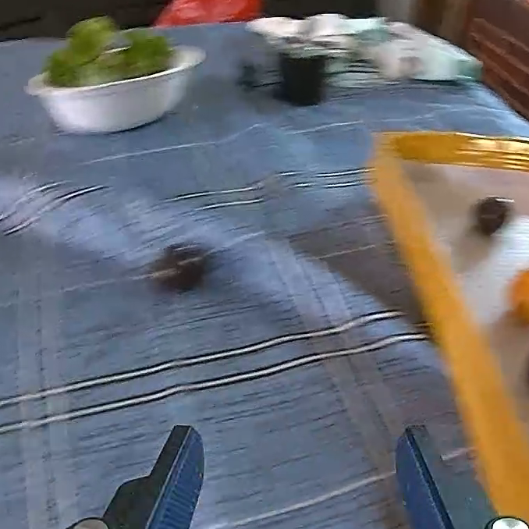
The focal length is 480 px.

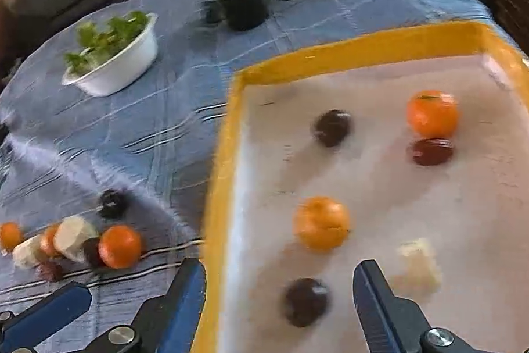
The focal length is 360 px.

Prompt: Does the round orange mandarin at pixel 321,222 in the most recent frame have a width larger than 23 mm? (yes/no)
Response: yes

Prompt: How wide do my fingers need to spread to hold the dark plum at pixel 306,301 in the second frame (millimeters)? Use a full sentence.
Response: The dark plum at pixel 306,301 in the second frame has a width of 30 mm.

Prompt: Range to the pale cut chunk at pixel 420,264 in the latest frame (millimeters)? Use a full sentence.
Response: The pale cut chunk at pixel 420,264 in the latest frame has a depth from the camera of 175 mm.

